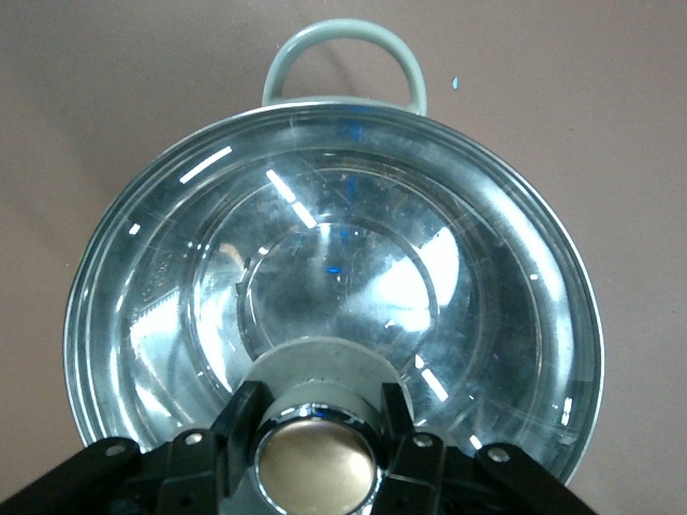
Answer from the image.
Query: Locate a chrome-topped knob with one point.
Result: <317, 456>
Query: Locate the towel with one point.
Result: Towel not found.
